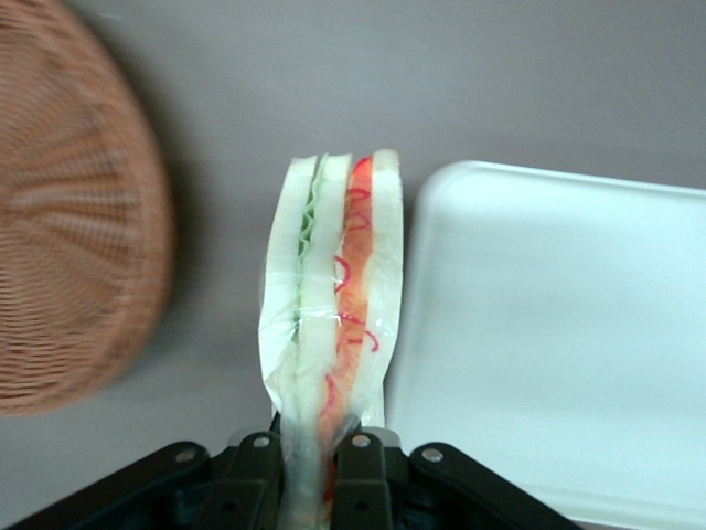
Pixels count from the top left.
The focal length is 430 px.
Pixel (381, 263) from the sandwich seen at (331, 320), distance? Use a full sentence.

Pixel (381, 263) and the sandwich seen at (331, 320) are 2.6 cm apart.

the depth at the sandwich seen at (331, 320)? Use a full sentence.

In this image, the depth of the sandwich seen at (331, 320) is roughly 13.3 cm.

Give me the range from the camera to pixel (381, 263). Use a full sentence.

From the lens, pixel (381, 263) is about 14.3 cm away.

Can you tell how far pixel (601, 30) is from the camera? Use a full sentence.

The z-distance from the camera to pixel (601, 30) is 25.2 cm.

More than 17 cm between the camera and pixel (96, 214)? (Y/N)

Y

Not the pixel distance, the real one: how far is pixel (96, 214) from pixel (525, 101)? Use a full sentence.

The direct distance between pixel (96, 214) and pixel (525, 101) works out to 29.3 cm.

depth from camera for pixel (675, 222)
Use a full sentence.

As far as I can tell, pixel (675, 222) is 27.9 cm from the camera.

